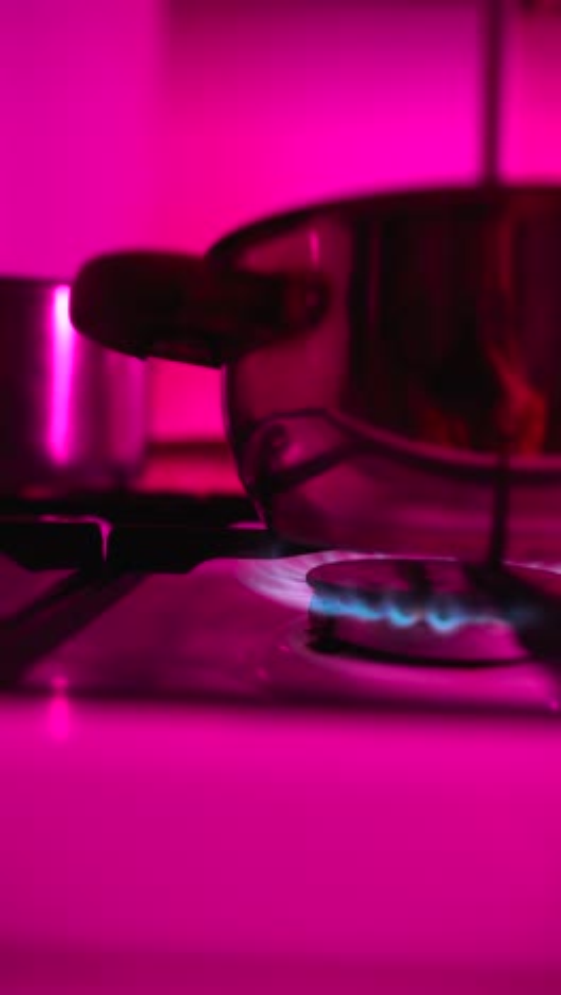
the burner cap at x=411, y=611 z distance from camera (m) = 0.42
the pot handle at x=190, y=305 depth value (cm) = 41
